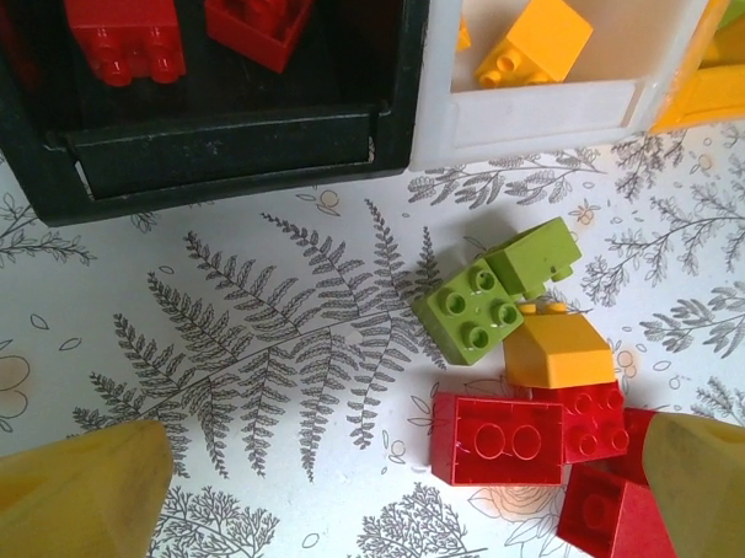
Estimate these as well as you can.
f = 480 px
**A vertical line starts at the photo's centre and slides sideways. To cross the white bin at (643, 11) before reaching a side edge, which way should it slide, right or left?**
Right.

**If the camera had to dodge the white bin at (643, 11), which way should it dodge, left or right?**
Left.

